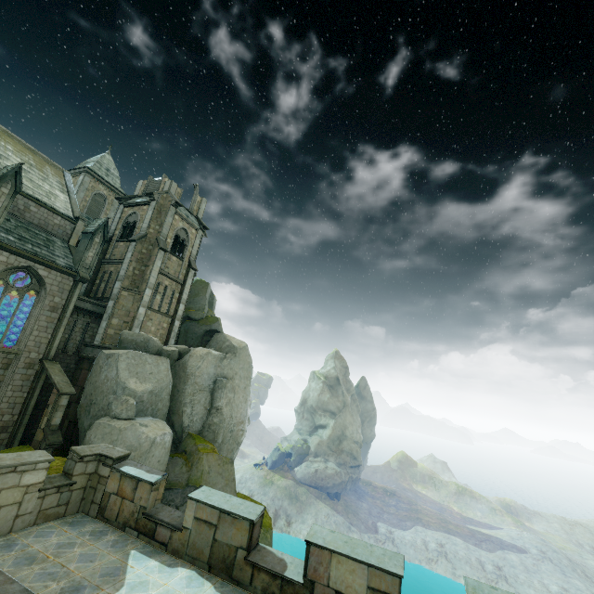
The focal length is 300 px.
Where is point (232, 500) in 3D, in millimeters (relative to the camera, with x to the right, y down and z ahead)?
(-1909, 6029, 8789)

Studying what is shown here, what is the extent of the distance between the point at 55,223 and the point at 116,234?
501cm

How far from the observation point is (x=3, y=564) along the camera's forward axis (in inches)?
278

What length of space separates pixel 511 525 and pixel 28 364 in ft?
280

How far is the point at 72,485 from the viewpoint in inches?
384

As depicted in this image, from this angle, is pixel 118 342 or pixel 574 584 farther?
pixel 574 584

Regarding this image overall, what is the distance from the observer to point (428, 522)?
173 feet

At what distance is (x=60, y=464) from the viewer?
1411cm

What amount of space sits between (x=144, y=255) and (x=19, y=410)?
45.1 feet

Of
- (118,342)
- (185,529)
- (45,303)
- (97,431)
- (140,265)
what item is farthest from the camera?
(140,265)

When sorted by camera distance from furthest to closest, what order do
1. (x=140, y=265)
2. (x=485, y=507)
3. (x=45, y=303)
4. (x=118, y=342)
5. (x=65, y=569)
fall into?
(x=485, y=507), (x=140, y=265), (x=118, y=342), (x=45, y=303), (x=65, y=569)

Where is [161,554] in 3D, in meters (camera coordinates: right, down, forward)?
(-3.85, 7.34, 8.47)

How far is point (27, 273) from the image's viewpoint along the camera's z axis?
1980cm

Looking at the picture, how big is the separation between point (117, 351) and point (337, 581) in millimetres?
20162

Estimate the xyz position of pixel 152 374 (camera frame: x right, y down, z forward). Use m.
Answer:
(-10.53, 5.66, 21.67)

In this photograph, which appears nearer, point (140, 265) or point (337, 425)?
point (140, 265)

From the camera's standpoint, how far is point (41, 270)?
66.1ft

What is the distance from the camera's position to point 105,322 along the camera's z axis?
23484 millimetres

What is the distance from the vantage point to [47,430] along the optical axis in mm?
17875

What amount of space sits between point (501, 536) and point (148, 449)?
6513 centimetres

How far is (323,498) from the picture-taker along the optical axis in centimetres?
5338

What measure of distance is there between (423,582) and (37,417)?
174 ft

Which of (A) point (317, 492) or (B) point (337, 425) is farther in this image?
(B) point (337, 425)
